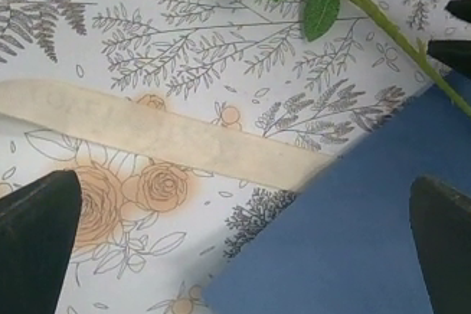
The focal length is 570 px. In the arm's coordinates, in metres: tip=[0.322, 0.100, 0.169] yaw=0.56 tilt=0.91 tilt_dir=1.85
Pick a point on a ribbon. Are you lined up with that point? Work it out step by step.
Ribbon: at (117, 127)
Where the gripper would land, going straight down: (147, 149)
Gap right in the image ≈ -0.015 m
Gap up in the image ≈ 0.010 m
Image right, in the arm's axes = (cos(yaw), sin(yaw)) = (cos(0.56), sin(0.56)) = (0.847, 0.531)
Image up, in the arm's axes = (-sin(yaw), cos(yaw)) = (-0.531, 0.847)
Move = gap right × image right + gap up × image up = -0.015 × (0.847, 0.531) + 0.010 × (-0.531, 0.847) = (-0.018, 0.001) m
Target = tip + move = (0.322, 0.100) + (-0.018, 0.001) = (0.304, 0.101) m
Distance to move = √((-0.018)² + 0.001²) = 0.018 m
Lined up (within 0.02 m)? 0.018 < 0.02, so yes
